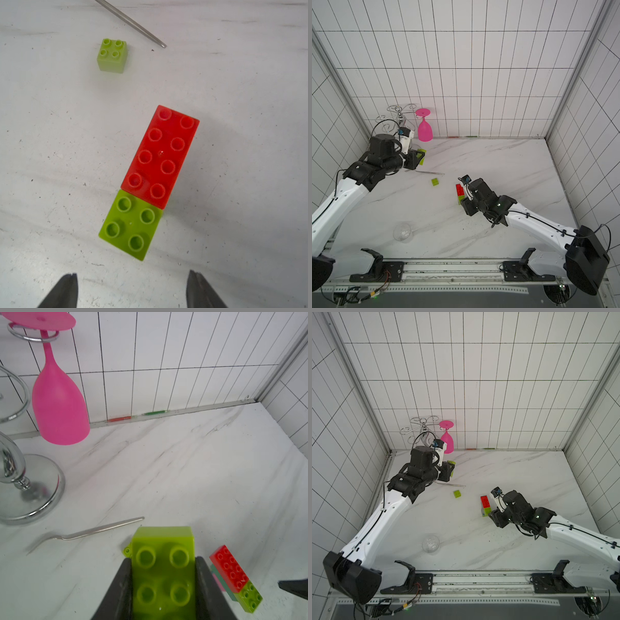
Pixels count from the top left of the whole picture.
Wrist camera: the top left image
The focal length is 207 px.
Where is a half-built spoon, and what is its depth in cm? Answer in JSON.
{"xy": [159, 156], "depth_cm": 13.9}
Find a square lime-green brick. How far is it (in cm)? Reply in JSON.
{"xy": [132, 226], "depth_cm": 12.7}
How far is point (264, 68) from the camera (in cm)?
25.4
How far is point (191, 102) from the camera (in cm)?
25.2
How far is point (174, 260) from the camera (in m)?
0.207
